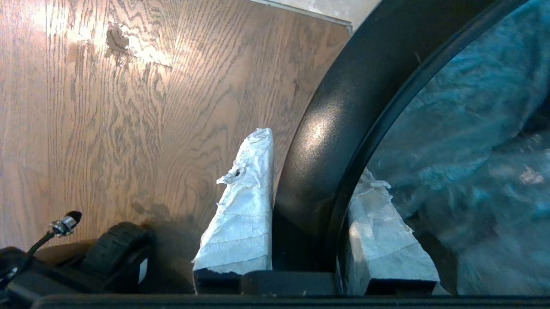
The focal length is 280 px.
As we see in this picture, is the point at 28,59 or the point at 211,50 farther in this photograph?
the point at 28,59

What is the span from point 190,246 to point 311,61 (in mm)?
425

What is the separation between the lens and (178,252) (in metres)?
0.578

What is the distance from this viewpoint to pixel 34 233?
675 millimetres

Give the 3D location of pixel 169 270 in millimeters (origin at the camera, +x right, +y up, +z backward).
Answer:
(-228, -248, -597)

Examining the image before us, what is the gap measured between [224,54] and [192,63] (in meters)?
0.060

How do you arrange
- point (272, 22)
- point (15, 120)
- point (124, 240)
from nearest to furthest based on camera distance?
point (272, 22)
point (124, 240)
point (15, 120)

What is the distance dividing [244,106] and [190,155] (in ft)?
0.463

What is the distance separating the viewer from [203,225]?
1.778 ft

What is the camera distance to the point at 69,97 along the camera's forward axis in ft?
1.784

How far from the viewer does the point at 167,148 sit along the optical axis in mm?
518

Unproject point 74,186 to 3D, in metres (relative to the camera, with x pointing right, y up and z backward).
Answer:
(-0.440, -0.068, -0.604)

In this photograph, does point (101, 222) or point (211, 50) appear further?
point (101, 222)

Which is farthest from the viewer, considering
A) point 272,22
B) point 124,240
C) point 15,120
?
point 15,120

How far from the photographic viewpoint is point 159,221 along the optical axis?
0.569 metres

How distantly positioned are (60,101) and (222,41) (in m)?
0.370

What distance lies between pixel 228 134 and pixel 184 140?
0.295 feet

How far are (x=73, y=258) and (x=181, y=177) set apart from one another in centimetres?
22.3

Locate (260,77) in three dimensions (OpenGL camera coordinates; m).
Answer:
(-0.025, 0.127, -0.444)

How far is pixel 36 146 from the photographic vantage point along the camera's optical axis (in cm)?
59.7

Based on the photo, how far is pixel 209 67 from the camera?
1.509 ft

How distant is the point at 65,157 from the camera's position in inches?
23.10

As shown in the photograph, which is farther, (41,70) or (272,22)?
(41,70)
